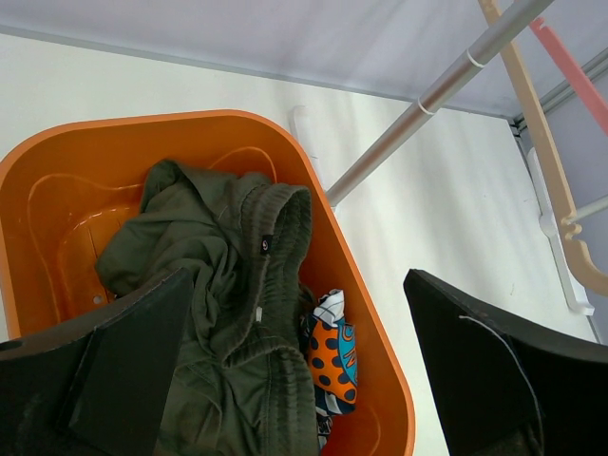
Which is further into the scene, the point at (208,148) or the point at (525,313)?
The point at (525,313).
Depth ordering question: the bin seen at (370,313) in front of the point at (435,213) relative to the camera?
Yes.
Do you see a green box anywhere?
No.
